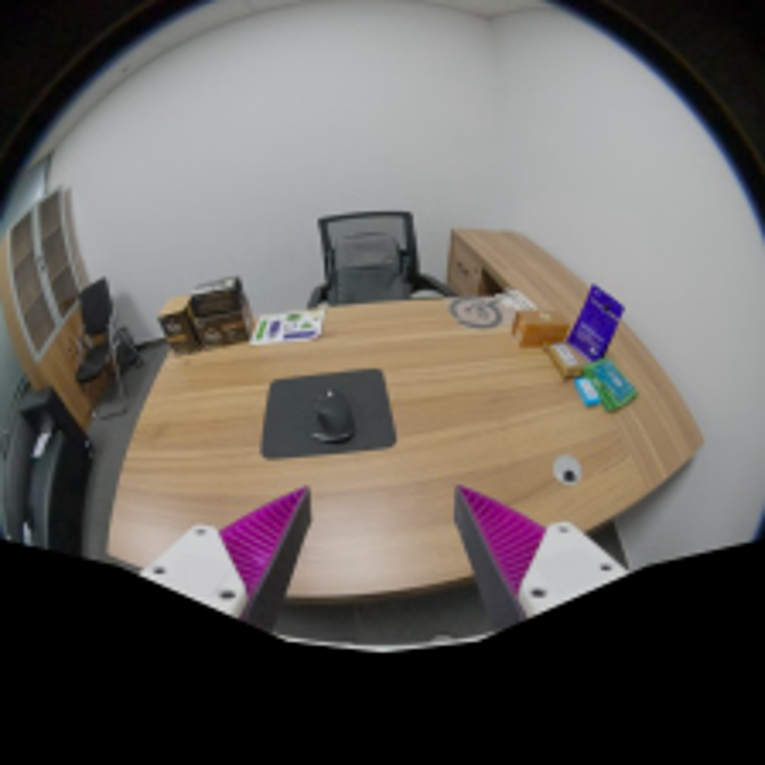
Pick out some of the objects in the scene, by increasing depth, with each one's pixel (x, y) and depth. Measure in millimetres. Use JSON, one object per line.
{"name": "black computer mouse", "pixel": [336, 421], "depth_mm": 540}
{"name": "black mouse pad", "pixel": [288, 421], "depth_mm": 572}
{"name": "green packet", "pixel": [613, 387], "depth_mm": 585}
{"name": "small light blue packet", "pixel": [589, 394], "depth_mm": 586}
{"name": "brown cardboard box", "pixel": [175, 322], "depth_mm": 646}
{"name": "dark brown box", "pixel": [223, 295], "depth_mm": 656}
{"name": "purple box", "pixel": [595, 326], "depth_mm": 657}
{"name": "brown cardboard box", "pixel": [531, 329], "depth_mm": 695}
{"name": "dark brown box", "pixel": [216, 329], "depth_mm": 704}
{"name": "white printed paper", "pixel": [517, 298], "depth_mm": 895}
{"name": "black mesh office chair", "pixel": [367, 254], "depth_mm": 1139}
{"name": "wooden cabinet", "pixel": [466, 274], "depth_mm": 1374}

